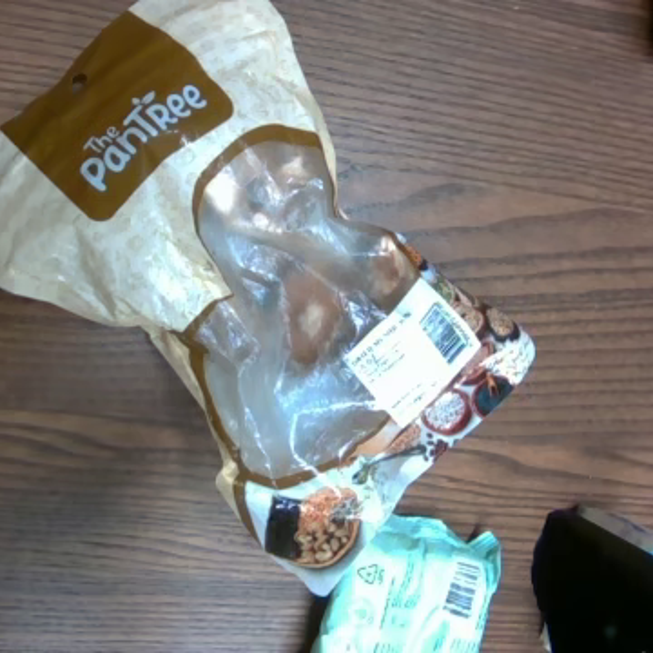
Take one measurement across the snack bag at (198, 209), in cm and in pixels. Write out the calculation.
Real size ~ 21.0 cm
Edges: (64, 78), (444, 449)
Size in the image = sqrt((444 - 64)**2 + (449 - 78)**2) = 531 px
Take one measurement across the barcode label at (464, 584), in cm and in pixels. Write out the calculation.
Real size ~ 2.2 cm
Edges: (457, 615), (469, 565)
Size in the image = sqrt((469 - 457)**2 + (615 - 565)**2) = 51 px
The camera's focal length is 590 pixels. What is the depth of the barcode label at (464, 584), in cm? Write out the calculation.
Distance from the camera = focal length * real size / size in the image = 590 * 2.2 / 51 = 25.5 cm
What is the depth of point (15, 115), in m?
0.238
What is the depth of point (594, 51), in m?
0.279
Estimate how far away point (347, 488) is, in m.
0.235
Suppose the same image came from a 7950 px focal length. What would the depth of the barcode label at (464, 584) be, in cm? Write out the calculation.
Distance from the camera = focal length * real size / size in the image = 7950 * 2.2 / 51 = 342.9 cm
